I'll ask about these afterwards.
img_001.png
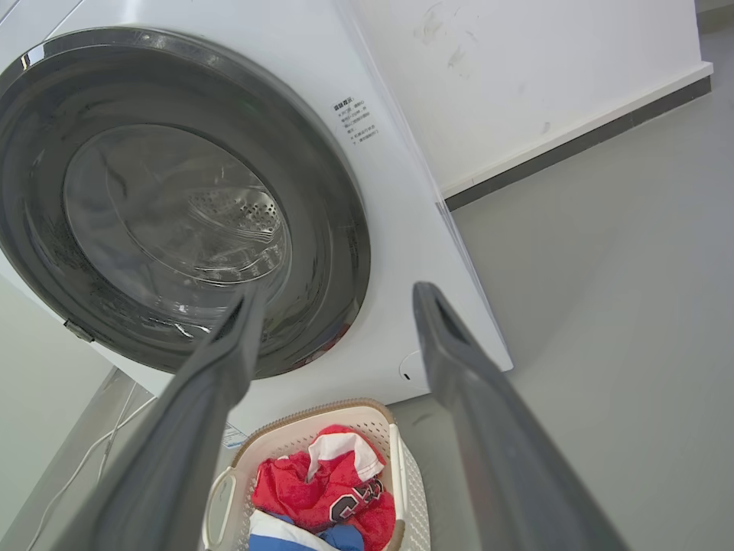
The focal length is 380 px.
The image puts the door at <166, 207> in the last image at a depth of 48 centimetres.
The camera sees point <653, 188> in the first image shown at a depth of 81 centimetres.
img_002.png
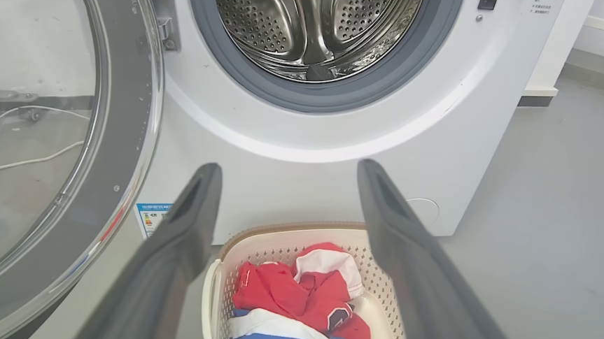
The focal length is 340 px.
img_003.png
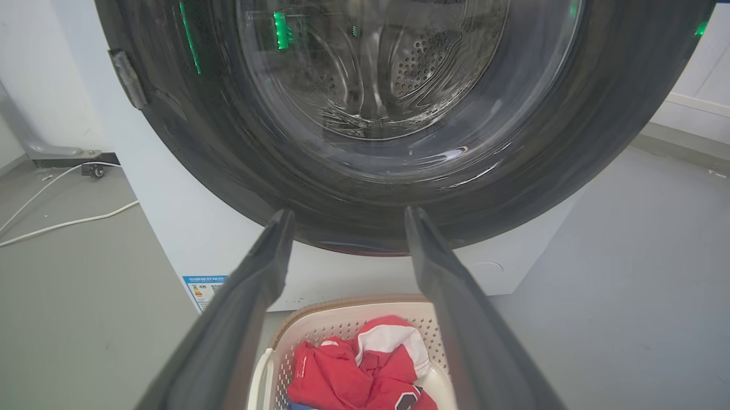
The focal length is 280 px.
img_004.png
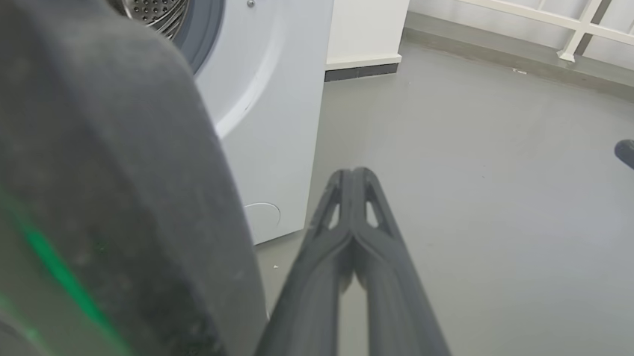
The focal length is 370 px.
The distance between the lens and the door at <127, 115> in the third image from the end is 32 centimetres.
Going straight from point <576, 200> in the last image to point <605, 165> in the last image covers 27 centimetres.
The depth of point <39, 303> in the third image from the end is 25 centimetres.
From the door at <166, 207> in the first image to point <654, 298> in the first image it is 76 centimetres.
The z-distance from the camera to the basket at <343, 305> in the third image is 40 centimetres.
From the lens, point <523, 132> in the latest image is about 115 centimetres away.
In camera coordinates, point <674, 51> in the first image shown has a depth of 89 centimetres.
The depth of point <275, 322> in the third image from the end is 44 centimetres.
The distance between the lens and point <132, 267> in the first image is 54 centimetres.
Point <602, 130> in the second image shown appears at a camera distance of 111 centimetres.
